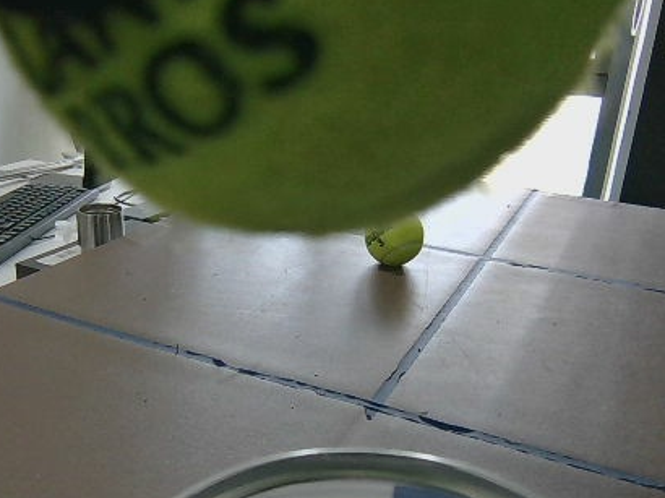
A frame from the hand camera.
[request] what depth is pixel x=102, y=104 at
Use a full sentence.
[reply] The camera is separated from pixel x=102, y=104 by 9.9 cm.
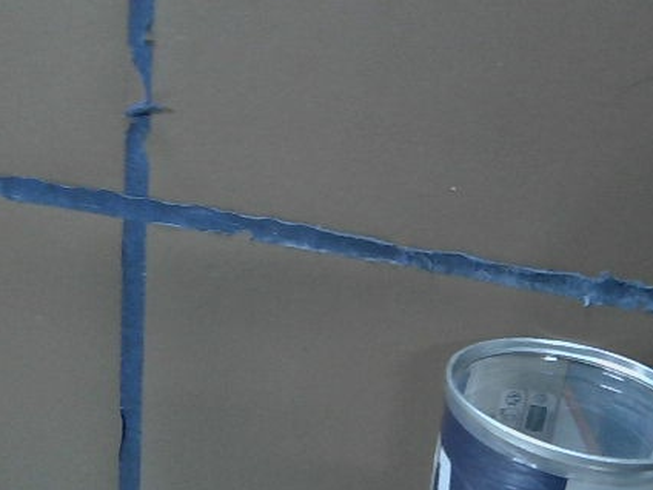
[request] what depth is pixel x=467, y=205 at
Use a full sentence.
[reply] The camera is separated from pixel x=467, y=205 by 23.9 cm.
